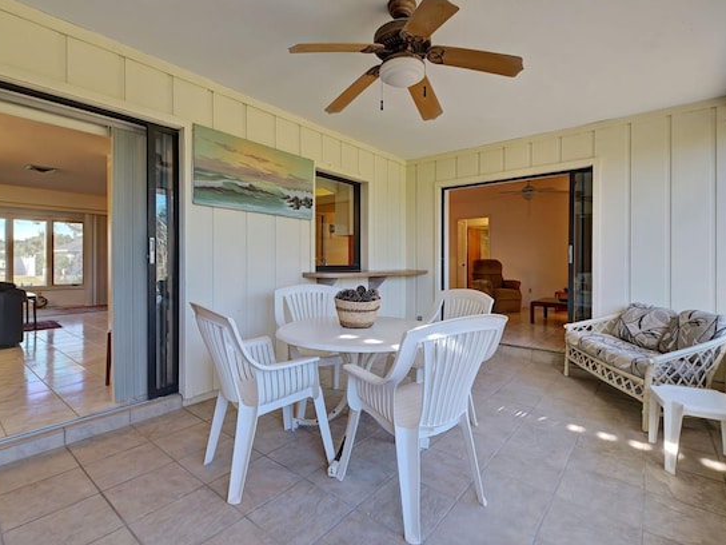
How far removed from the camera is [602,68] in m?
2.47

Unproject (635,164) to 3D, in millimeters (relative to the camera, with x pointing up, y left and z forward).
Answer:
(1007, -2564, 3238)

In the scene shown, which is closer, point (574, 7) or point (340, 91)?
point (574, 7)

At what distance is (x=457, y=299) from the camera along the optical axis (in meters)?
2.84

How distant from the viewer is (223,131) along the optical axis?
114 inches

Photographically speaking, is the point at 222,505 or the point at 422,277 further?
the point at 422,277

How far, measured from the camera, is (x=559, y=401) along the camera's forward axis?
2731mm

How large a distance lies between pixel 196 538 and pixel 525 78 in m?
3.37

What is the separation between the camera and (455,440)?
2153 millimetres

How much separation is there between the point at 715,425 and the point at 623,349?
0.68 m

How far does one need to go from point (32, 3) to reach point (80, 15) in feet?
0.68

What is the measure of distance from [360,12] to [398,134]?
1958 mm

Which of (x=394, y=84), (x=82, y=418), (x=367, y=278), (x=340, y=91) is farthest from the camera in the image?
(x=367, y=278)

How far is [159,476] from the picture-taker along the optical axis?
184cm

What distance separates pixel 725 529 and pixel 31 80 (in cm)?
402

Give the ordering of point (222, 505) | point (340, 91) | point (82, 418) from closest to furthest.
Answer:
point (222, 505), point (82, 418), point (340, 91)

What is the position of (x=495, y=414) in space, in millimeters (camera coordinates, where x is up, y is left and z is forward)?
(-1033, -966, 2519)

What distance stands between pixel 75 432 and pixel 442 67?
133 inches

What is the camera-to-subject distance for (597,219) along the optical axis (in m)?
3.45

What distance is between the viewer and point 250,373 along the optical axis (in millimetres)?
2116

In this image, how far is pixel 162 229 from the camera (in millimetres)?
2668

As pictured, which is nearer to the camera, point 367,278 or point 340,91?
point 340,91

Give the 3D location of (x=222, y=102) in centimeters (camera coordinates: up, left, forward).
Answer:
(137, 113, 288)
